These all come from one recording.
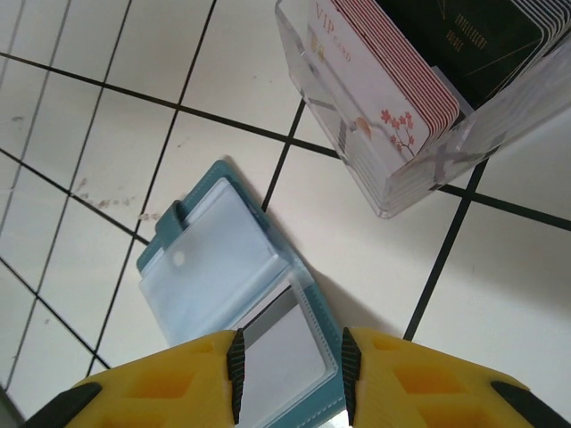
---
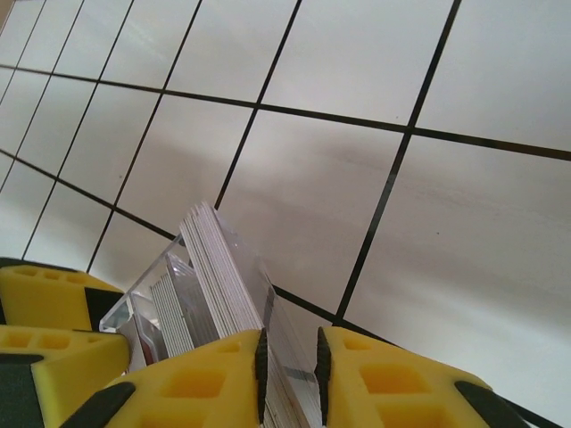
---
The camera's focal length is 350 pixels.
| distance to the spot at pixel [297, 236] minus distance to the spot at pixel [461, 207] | 36 millimetres. |
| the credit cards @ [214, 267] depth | 116 millimetres. |
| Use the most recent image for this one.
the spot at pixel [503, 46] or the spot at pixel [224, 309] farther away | The spot at pixel [503, 46]. |
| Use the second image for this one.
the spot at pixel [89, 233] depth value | 283 millimetres. |
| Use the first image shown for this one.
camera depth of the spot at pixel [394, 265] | 170 millimetres. |
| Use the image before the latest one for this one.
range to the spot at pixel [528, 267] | 143 millimetres. |
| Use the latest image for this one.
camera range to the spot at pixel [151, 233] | 247 millimetres. |
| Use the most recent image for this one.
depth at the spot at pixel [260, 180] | 212 millimetres. |
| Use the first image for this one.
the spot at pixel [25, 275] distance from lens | 334 millimetres. |
